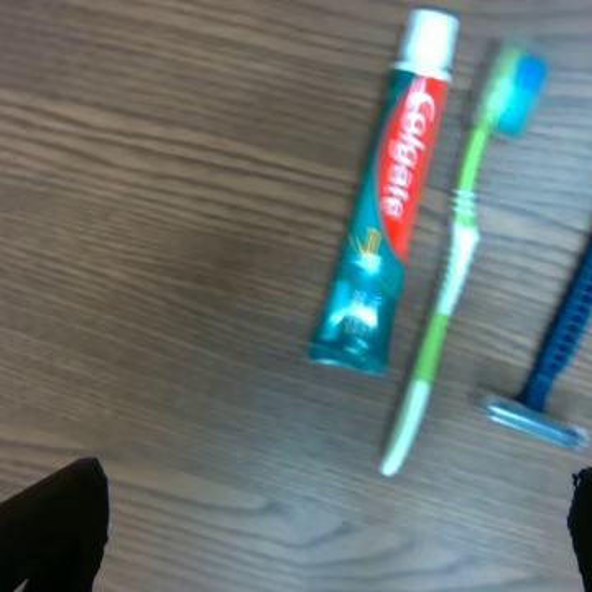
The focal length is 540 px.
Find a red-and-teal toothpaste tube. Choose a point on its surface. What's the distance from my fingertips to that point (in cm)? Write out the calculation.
Where the fingertips would meet: at (338, 486), depth ≈ 9.5 cm
Red-and-teal toothpaste tube: at (354, 329), depth ≈ 22.4 cm
Forward = object depth − fingertip depth = 22.4 − 9.5 = 12.9 cm
Right of the fingertips ≈ 0.6 cm
Down from the fingertips ≈ -2.0 cm
Straight-line distance = √(forward² + right² + down²) = √(12.9² + 0.6² + (-2.0)²) = 13.1 cm
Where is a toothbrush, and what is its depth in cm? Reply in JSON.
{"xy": [518, 73], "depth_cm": 19.9}
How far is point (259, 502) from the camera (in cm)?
26.3
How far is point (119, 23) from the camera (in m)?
0.227
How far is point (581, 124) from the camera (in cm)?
21.1
